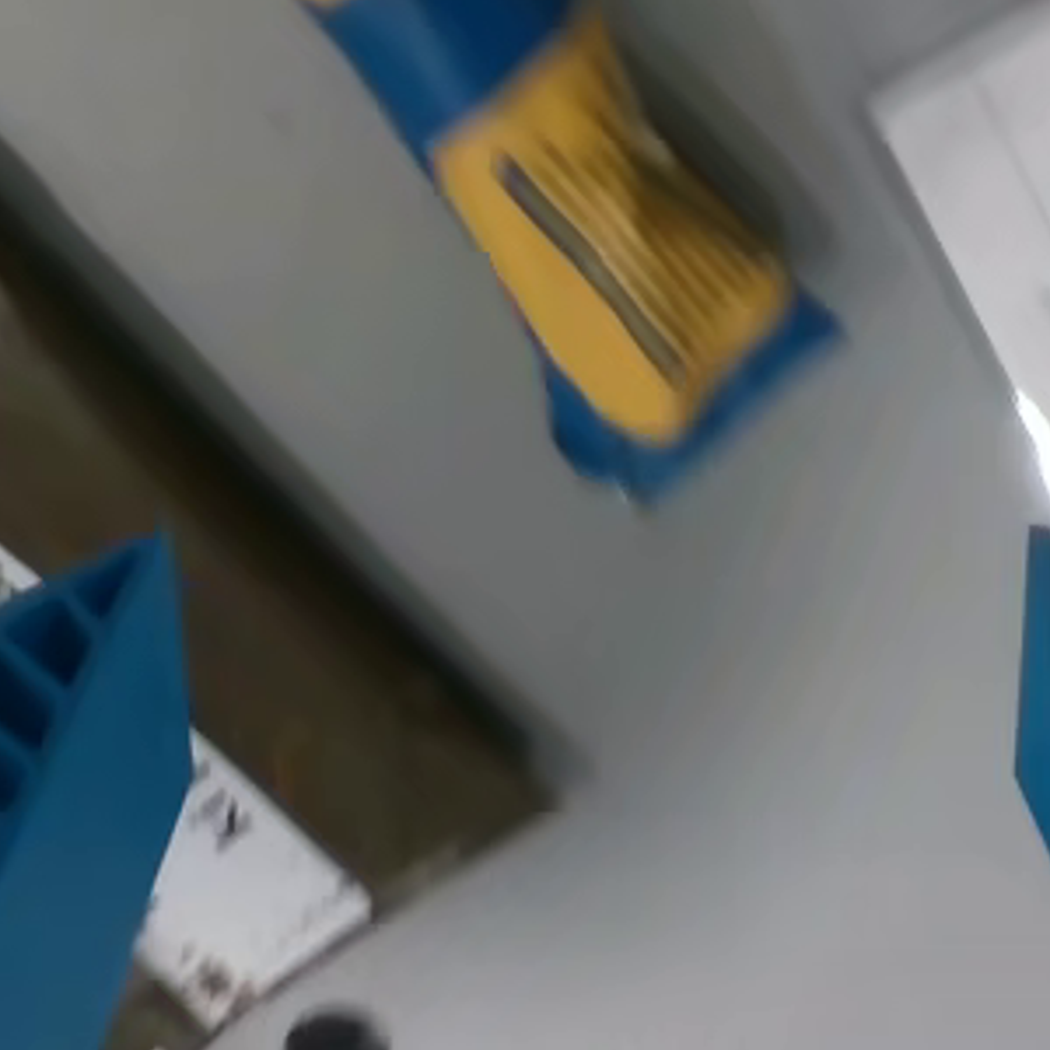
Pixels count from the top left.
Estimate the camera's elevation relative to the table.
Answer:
roughly 295 mm
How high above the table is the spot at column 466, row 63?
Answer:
roughly 33 mm
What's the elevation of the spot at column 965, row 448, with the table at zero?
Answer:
roughly 0 mm
